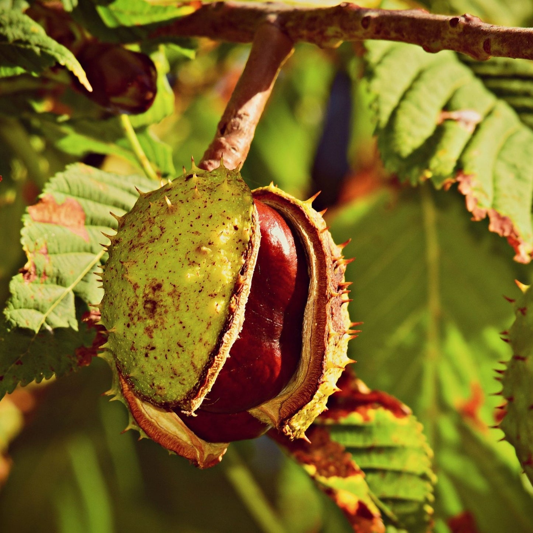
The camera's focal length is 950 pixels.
Question: What's the horse chestnut fruit at (x=223, y=314)'s width? (in m) Leave out the unit.
Answer: 0.05

Question: narrower than 0.02 m, the stem holding fruit at (x=248, y=99)? Answer yes or no.
Answer: yes

Question: Need the brown conker seed at (x=265, y=322)'s length. (in m) Leave out the unit.
Answer: 0.04

Question: Length of the spiky green husk at (x=315, y=321) (longest side)? (in m) Leave out the unit.
Answer: 0.05

